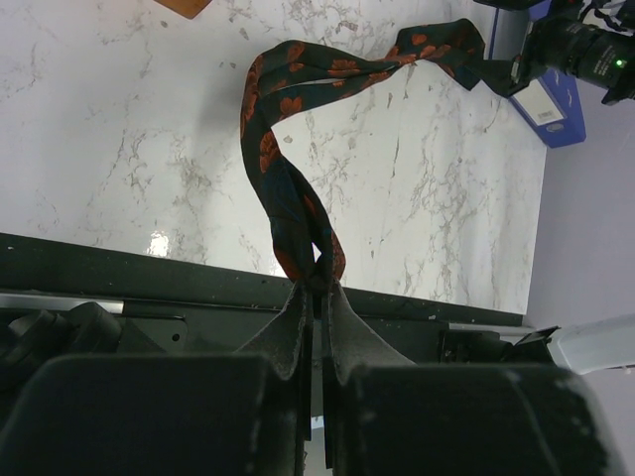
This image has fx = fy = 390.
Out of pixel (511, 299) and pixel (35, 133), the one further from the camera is pixel (511, 299).
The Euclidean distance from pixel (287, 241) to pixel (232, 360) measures 4.6 inches.
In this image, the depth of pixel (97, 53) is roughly 11.1 inches.
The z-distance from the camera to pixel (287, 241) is 6.0 inches.
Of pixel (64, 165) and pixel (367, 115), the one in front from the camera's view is pixel (64, 165).
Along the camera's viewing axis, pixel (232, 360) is 1.3 inches out.
